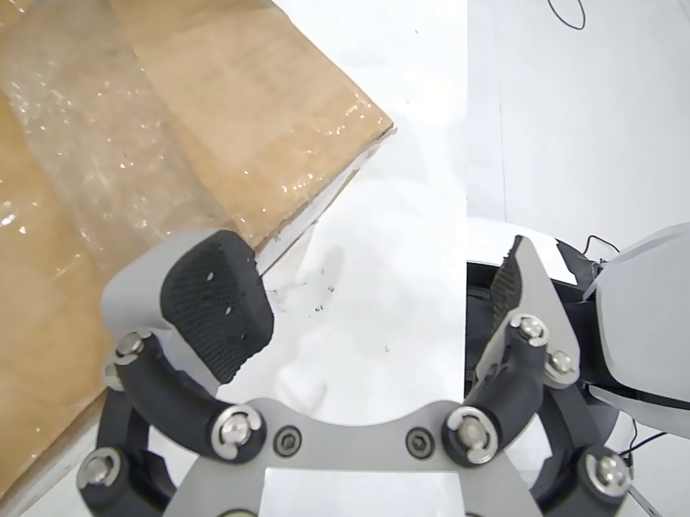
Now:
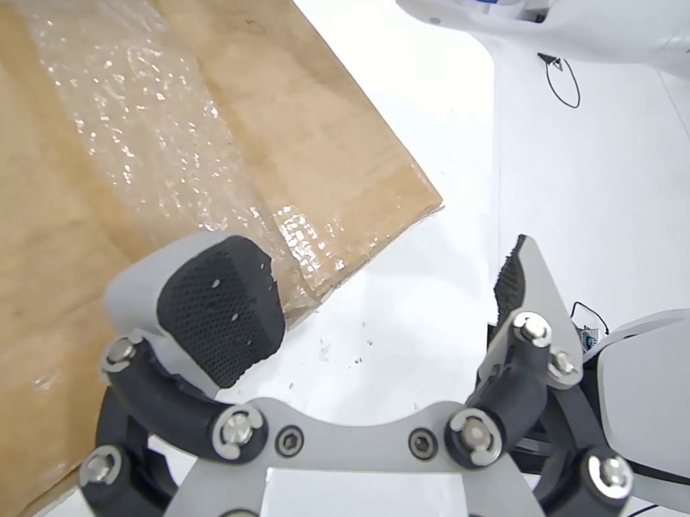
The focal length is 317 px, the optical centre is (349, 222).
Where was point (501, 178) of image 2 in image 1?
[502, 115]
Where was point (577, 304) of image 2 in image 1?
[591, 238]
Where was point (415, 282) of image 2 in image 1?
[380, 222]
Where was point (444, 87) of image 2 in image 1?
[407, 7]
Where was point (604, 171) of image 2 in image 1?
[615, 95]
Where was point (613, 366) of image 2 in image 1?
[613, 291]
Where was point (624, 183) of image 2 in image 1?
[637, 106]
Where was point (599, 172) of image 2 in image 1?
[610, 97]
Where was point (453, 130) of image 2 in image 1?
[420, 54]
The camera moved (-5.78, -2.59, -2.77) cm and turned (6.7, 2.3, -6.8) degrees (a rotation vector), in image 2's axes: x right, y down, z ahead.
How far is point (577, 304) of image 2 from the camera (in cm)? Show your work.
Same point in image 1: (591, 238)
Lens distortion: too large to triangulate
Depth ≈ 151.2 cm
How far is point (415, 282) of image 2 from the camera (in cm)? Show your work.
Same point in image 1: (380, 222)
Lens distortion: small
Without the rotation = (380, 222) rotated by (-6.7, -2.3, 6.8) degrees = (365, 262)
Disparity in x = 365 − 415 = -50 px
Pixels from centre = 365 − 349 = 16 px
Depth = (focal length × move right − pixels from centre × move ahead) ÷ disparity = (317 × (-5.78) − 16 × (-2.77)) ÷ (-50) = (-1832.26 − (-44.32)) ÷ (-50) = -1787.94 ÷ (-50) = 35.8 cm
